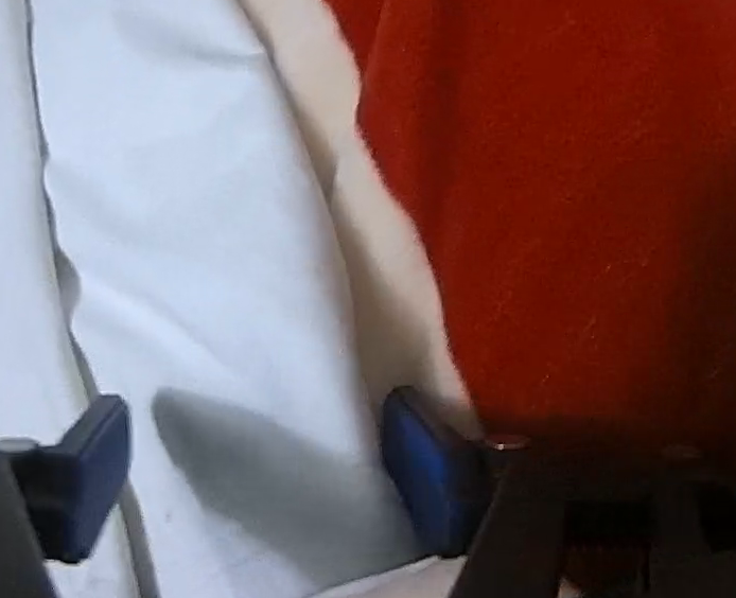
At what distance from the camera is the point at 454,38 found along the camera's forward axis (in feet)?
0.59

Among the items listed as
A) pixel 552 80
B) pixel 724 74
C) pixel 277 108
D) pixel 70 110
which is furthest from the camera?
pixel 70 110

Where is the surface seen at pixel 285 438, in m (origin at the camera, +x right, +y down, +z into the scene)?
(-0.016, 0.027, 0.152)

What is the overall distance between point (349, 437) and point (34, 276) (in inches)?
5.55

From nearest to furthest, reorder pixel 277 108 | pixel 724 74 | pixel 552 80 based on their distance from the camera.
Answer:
1. pixel 724 74
2. pixel 552 80
3. pixel 277 108

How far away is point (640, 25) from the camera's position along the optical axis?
0.510ft

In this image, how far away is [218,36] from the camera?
0.21 meters

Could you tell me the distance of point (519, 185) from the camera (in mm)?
165

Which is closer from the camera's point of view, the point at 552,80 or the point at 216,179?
the point at 552,80

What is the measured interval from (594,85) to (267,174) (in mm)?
81

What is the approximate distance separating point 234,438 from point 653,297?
88 millimetres

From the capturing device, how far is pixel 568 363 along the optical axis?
0.15 m

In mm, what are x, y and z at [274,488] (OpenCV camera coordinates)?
(-18, 38, 152)

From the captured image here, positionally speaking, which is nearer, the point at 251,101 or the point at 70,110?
the point at 251,101

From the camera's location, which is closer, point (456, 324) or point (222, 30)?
point (456, 324)

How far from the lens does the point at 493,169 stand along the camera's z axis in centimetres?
16.8

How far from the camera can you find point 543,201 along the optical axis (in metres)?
0.16

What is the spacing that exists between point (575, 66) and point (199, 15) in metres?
0.11

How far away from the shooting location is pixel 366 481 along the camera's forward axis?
0.467 ft

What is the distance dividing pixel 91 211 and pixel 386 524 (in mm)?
141

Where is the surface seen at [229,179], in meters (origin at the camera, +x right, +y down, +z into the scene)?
(-0.035, -0.030, 0.196)

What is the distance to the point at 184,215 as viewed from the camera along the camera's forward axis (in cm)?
20.3

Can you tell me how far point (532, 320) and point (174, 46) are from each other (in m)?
0.13
